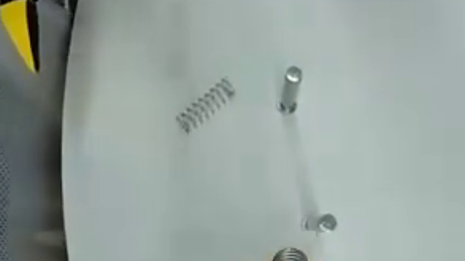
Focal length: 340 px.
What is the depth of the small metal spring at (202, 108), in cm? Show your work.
Physical span ~ 5.4 cm
Endpoints: (180, 126), (231, 86)
Span in pixels = sqrt((231 - 180)**2 + (126 - 86)**2) = 65 px
Depth = focal length * physical span / span in pixels = 340 * 5.4 / 65 = 28.2 cm
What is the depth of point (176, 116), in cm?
27.0
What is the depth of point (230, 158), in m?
0.262
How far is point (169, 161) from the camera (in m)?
0.258
